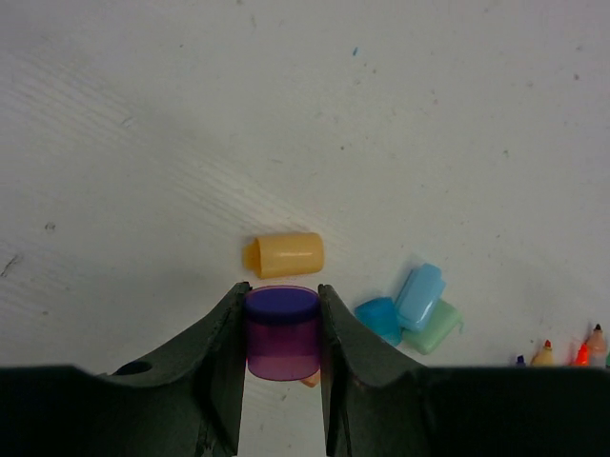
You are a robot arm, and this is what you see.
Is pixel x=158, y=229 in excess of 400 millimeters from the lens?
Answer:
no
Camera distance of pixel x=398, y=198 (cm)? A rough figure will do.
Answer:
26 centimeters
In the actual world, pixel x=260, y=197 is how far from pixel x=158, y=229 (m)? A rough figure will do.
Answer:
0.06 meters
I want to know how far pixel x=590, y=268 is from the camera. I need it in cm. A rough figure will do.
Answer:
37 centimeters
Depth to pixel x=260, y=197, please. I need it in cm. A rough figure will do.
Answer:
21 centimeters
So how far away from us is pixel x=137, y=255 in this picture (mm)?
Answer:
187 millimeters
